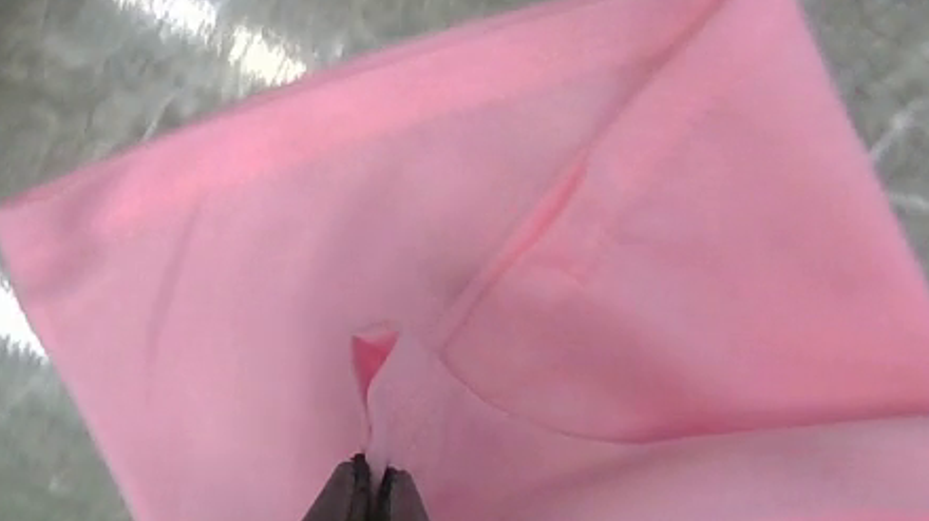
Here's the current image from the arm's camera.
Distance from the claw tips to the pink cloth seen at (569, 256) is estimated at 93 millimetres.
